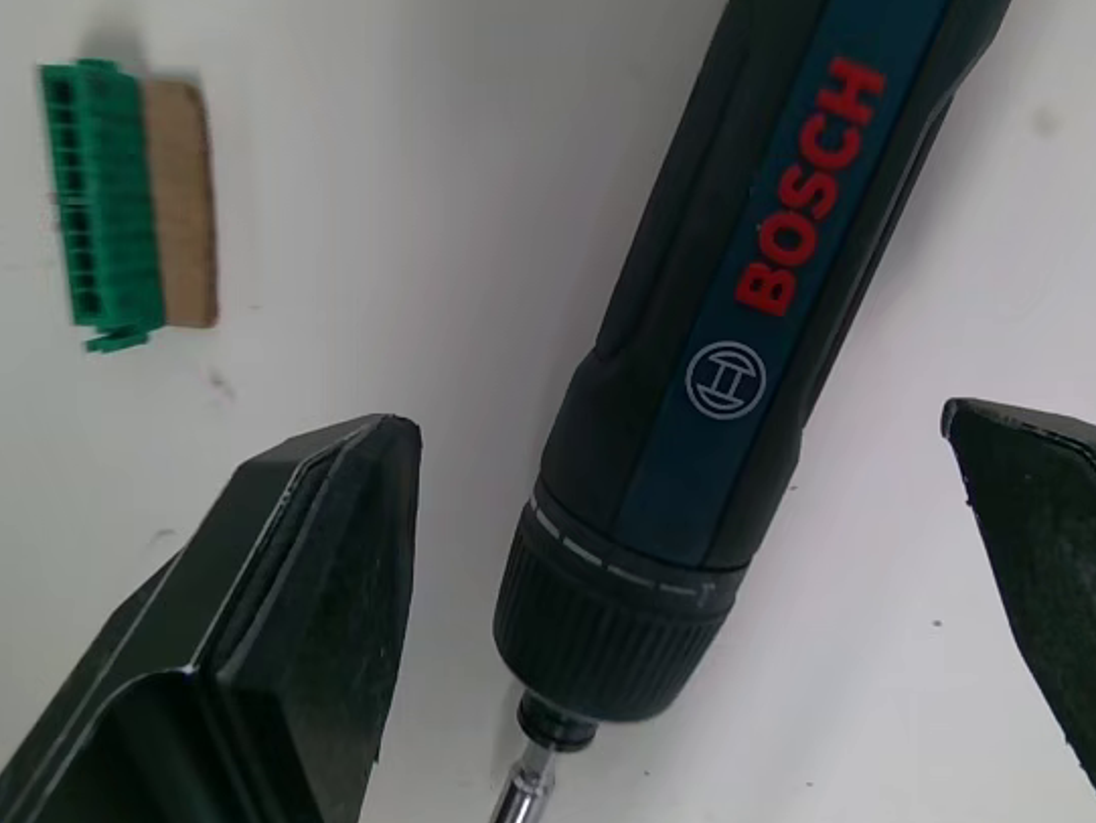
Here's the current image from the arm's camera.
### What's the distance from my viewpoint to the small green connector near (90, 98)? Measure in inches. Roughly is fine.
5

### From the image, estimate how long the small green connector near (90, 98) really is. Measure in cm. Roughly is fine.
5

